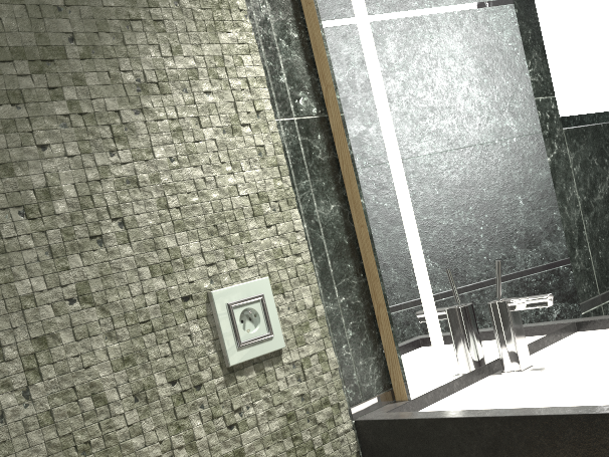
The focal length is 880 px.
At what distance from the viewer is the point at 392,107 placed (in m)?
1.80

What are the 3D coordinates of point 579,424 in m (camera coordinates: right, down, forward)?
(0.42, 0.30, 1.28)

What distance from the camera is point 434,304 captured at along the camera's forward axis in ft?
5.87

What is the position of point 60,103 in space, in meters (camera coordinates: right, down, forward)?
(-0.35, -0.18, 1.39)

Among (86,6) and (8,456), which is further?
(86,6)

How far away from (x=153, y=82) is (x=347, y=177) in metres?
0.42

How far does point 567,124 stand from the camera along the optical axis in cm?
267

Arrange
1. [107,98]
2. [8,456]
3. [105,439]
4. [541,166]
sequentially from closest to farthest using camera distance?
[8,456] → [105,439] → [107,98] → [541,166]

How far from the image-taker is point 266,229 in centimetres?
160

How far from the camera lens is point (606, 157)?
2444 mm

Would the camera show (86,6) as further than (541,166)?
No

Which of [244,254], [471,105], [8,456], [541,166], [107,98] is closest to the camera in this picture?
[8,456]

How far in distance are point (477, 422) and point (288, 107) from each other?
68 centimetres

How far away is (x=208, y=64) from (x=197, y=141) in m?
0.14

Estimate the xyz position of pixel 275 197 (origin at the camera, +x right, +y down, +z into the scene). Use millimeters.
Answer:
(-48, -55, 1622)

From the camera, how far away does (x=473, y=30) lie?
2.03 metres

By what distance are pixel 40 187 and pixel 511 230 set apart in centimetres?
107

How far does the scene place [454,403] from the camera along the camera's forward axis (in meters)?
1.70

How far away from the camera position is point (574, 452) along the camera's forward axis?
130 cm

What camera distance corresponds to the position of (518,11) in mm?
2252

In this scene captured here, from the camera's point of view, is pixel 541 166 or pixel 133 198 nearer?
pixel 133 198

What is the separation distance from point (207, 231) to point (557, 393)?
32.8 inches

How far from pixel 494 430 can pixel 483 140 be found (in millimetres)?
799
